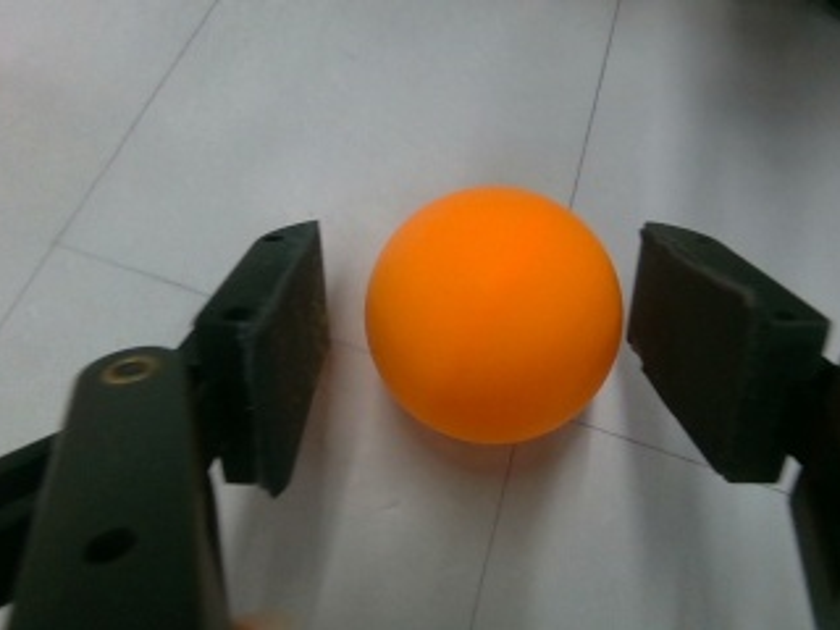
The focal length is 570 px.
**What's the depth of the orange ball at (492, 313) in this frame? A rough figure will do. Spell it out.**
eight centimetres

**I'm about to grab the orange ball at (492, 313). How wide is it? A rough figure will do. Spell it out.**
four centimetres

